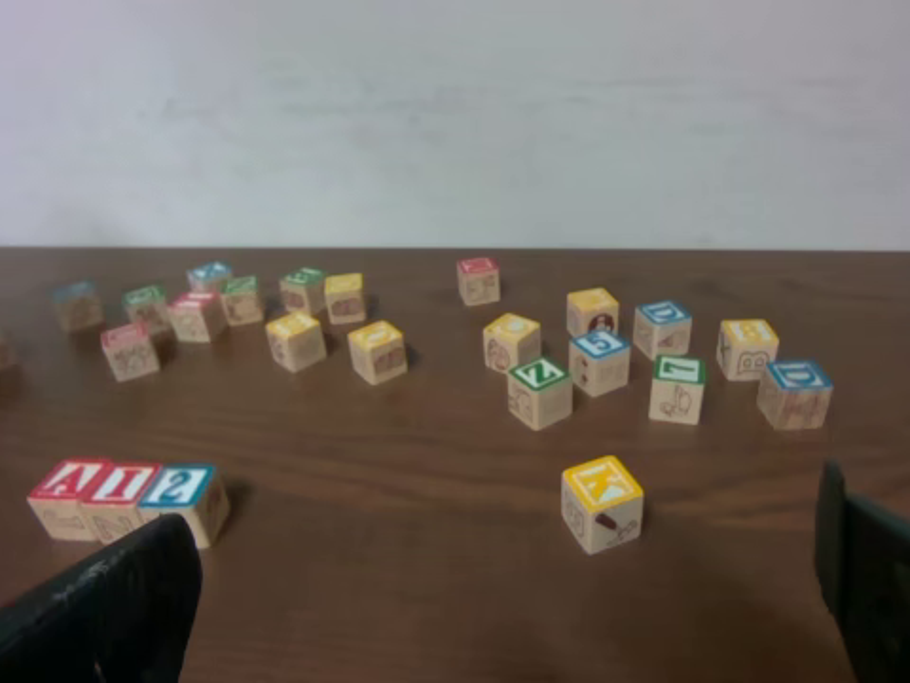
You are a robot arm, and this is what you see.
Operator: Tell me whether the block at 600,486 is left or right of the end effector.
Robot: right
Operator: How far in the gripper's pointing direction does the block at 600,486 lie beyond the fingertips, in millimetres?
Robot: 169 mm
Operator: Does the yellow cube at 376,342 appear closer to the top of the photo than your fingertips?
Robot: yes
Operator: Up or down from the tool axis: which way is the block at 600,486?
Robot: down
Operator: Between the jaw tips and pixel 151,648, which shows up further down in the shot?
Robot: pixel 151,648
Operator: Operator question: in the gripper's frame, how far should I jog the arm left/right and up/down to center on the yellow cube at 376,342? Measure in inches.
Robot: 3.3 in to the left, then 4.2 in down
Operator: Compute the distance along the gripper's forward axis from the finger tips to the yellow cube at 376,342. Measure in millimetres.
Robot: 311 mm
